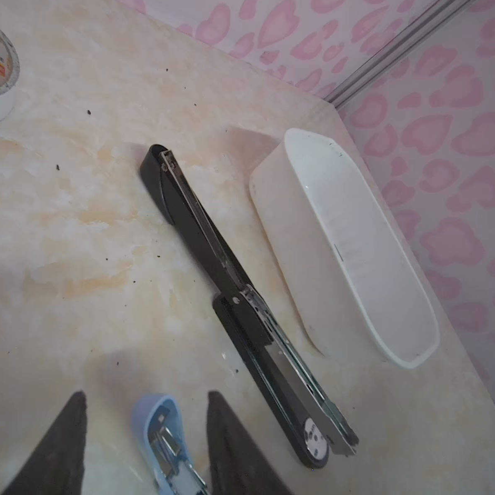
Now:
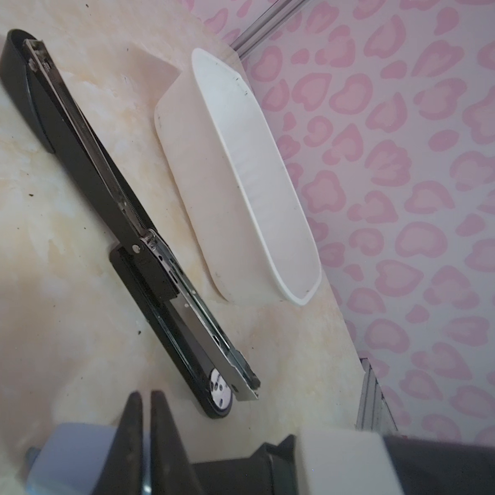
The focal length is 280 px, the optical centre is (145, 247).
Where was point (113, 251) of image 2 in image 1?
[215, 300]
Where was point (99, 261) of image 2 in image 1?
[205, 307]
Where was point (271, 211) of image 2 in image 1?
[373, 266]
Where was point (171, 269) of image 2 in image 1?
[265, 319]
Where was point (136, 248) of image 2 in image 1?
[235, 300]
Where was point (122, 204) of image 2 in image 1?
[224, 263]
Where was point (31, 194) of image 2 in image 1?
[158, 256]
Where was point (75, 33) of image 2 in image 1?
[187, 129]
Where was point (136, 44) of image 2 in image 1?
[233, 124]
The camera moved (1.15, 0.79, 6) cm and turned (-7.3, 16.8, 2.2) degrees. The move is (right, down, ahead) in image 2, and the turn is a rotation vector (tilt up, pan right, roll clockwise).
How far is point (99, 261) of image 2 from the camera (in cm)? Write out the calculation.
Match in image 1: (205, 307)
Lens distortion: small
Corrected for the turn = (205, 307) rotated by (7.3, -16.8, -2.2) degrees = (123, 269)
Disparity in x = 123 - 99 = 24 px
Pixels from centre = 123 - 145 = -22 px
Depth = (focal length · move right - pixels from centre · move ahead) / disparity = (280 · 1.15 - (-22) · 6) / 24 = (322 - (-132)) / 24 = 454 / 24 = 18.9 cm
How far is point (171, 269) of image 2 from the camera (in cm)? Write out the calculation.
Match in image 1: (265, 319)
Lens distortion: small
Corrected for the turn = (265, 319) rotated by (7.3, -16.8, -2.2) degrees = (176, 275)
Disparity in y = 275 - 269 = 6 px, too small to triangulate
Depth by eye ≈ 19.9 cm
